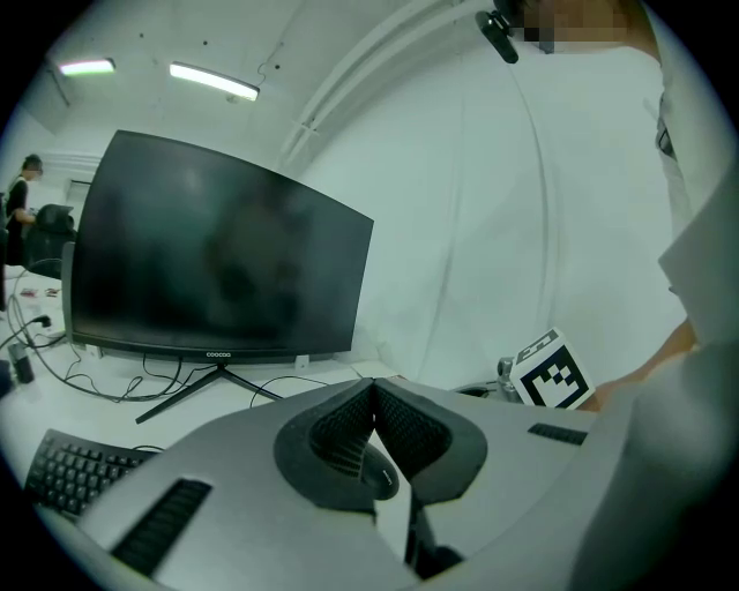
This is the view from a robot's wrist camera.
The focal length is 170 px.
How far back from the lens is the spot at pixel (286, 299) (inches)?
12.9 in

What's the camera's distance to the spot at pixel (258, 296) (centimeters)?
28.9 cm

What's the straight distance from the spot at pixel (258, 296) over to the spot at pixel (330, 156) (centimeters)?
216.1 cm

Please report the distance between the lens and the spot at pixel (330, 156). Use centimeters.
169.6 cm

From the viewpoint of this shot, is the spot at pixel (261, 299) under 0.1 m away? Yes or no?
no

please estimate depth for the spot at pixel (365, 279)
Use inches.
33.7 in

